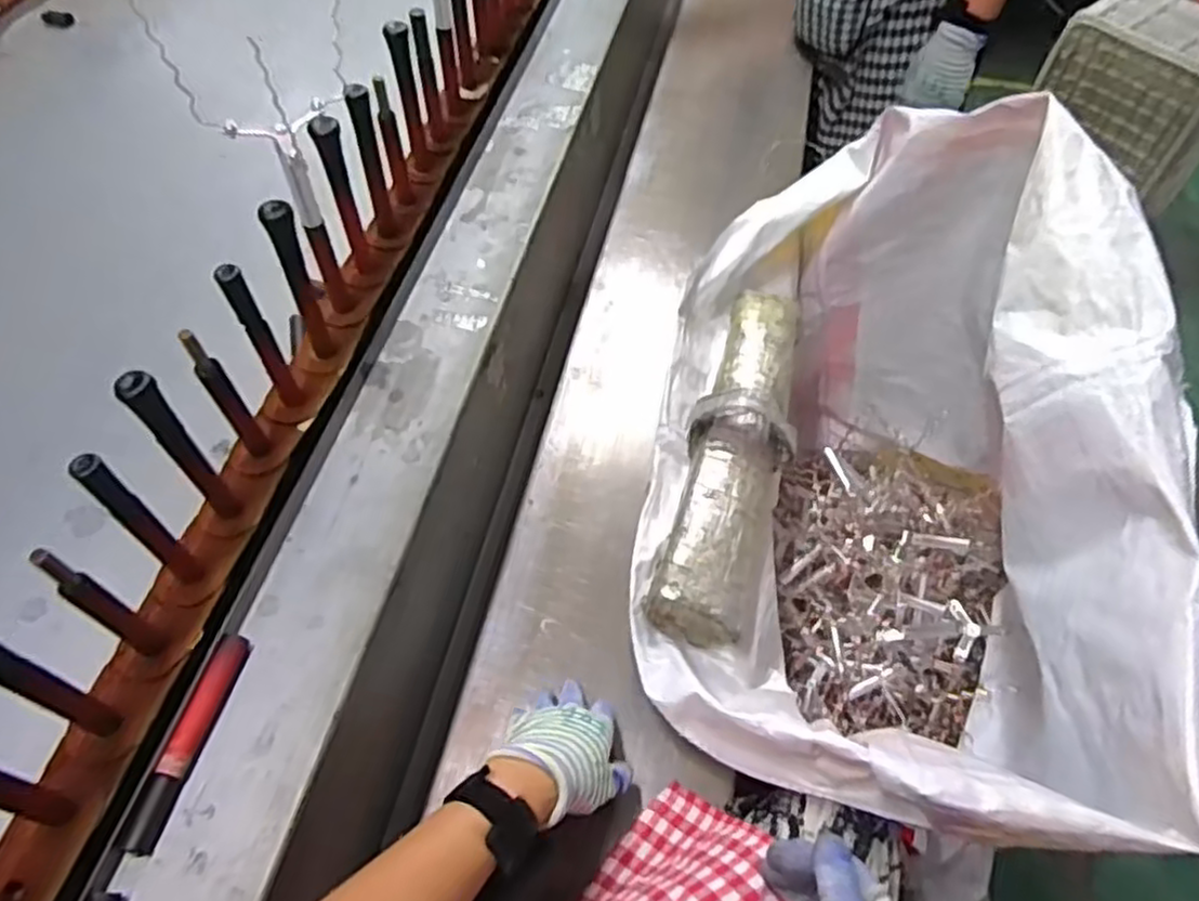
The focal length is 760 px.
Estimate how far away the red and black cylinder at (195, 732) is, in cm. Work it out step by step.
Edges: (240, 635), (131, 854)
Actual size ≈ 15.3 cm
Size in pixels = sqrt((240 - 131)^2 + (854 - 635)^2) = 245 px
Distance = focal length * actual size / size in pixels = 760 * 15.3 / 245 = 47.5 cm
